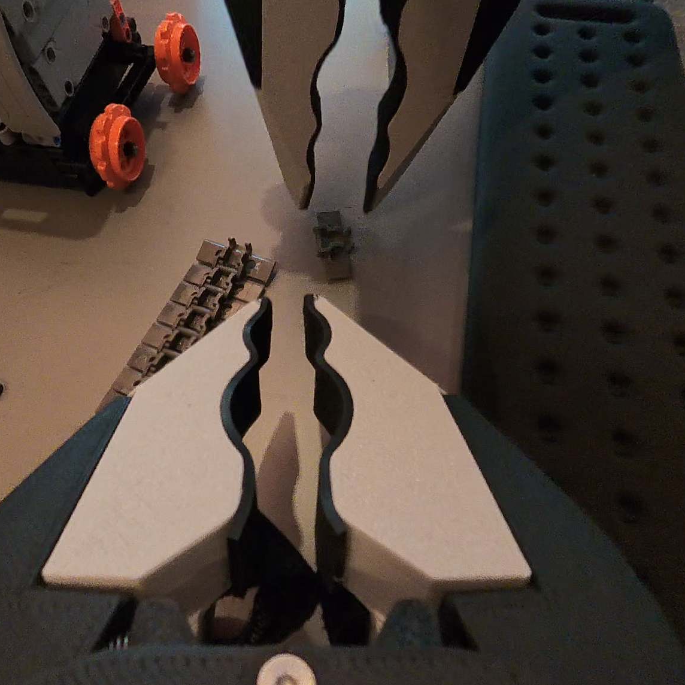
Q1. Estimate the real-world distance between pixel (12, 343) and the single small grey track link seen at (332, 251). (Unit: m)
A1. approx 0.15 metres

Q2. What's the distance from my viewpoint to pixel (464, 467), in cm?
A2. Around 8 centimetres.

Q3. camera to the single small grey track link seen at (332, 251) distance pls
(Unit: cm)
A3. It's roughly 23 centimetres from the lens.

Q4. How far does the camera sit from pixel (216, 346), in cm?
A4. The depth is 11 centimetres.

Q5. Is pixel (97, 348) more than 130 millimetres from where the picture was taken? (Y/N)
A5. Y.

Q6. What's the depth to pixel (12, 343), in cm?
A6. Estimated at 20 centimetres.

